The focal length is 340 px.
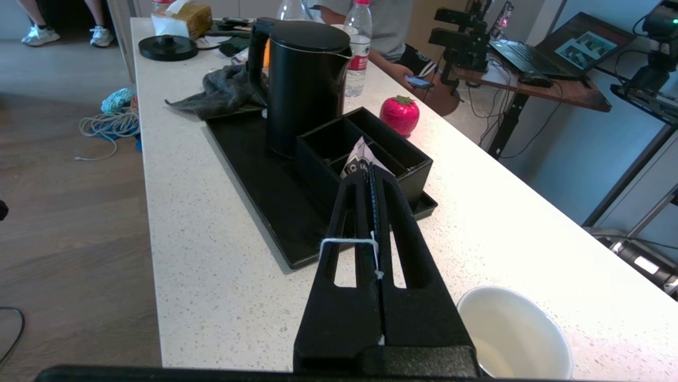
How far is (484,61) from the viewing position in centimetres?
117.2

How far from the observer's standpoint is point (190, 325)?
34.3cm

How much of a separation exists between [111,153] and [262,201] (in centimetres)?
181.3

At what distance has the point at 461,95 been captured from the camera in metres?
1.670

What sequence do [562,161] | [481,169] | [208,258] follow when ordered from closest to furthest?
[208,258], [481,169], [562,161]

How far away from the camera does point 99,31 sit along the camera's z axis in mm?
2915

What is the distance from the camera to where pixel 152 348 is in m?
1.125

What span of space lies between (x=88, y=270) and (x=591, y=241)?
1589mm

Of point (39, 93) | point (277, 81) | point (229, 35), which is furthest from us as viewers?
point (39, 93)

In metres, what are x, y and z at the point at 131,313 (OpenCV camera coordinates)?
(-0.736, 0.422, 1.208)

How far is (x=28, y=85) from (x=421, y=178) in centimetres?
306.1

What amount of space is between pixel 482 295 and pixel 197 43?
0.929 meters

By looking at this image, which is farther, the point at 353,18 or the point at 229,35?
the point at 229,35

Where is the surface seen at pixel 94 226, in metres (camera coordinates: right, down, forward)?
(-1.066, 0.138, 1.487)

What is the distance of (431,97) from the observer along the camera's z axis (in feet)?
4.727

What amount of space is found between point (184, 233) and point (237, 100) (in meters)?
0.332

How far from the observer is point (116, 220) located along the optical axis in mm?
1518

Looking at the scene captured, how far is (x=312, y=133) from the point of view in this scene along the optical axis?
1.712 feet

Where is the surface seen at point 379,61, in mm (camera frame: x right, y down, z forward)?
(144, -472, 1214)

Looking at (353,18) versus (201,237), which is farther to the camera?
(353,18)

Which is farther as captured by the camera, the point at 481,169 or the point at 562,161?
the point at 562,161

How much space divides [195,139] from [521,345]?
544 mm

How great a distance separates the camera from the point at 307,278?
402 millimetres
